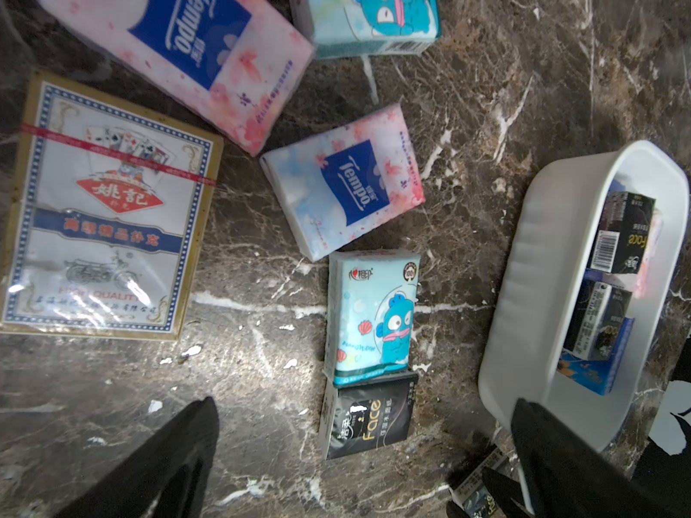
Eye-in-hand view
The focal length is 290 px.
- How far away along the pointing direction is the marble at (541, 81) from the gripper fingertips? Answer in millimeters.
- Approx. 207 millimeters.
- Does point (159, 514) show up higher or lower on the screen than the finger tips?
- Lower.
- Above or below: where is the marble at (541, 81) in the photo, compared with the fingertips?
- Above.
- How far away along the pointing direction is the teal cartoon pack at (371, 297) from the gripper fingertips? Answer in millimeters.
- Approx. 72 millimeters.
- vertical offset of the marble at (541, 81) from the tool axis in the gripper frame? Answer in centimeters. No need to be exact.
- 10 centimeters up.
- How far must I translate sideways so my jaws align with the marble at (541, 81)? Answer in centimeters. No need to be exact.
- 14 centimeters to the right.
